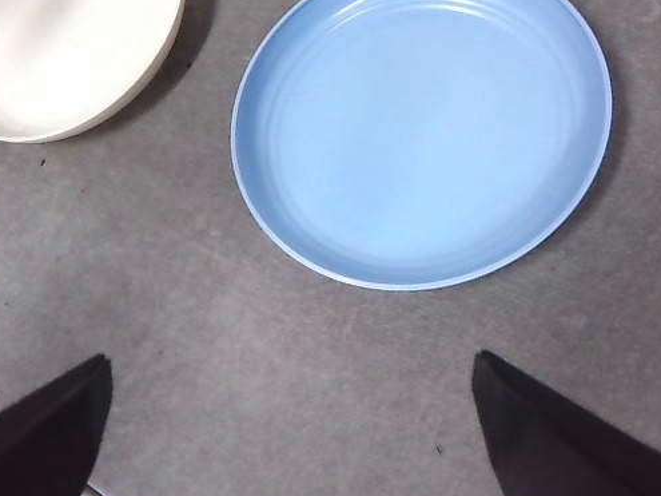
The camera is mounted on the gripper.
Report the depth value at the white plate near column 63, row 19. Answer in a sentence. Answer: The white plate near column 63, row 19 appears at a camera distance of 0.450 meters.
In image space from the wrist cam, does the gripper go up or down toward the white plate near column 63, row 19? Answer in a sentence. Answer: In the wrist camera image, pointing straight at the white plate near column 63, row 19 requires the gripper to move up.
tool tip to the blue plate near column 422, row 116, in tool frame
Answer in a sentence. Answer: To land the fingertips on the blue plate near column 422, row 116, translate the gripper 0.074 meters right, 0.007 meters up and 0.240 meters forward.
Should the end effector go left or right so it's aligned with the white plate near column 63, row 19? Answer in a sentence. Answer: In this image, the white plate near column 63, row 19 sits on the gripper's left.
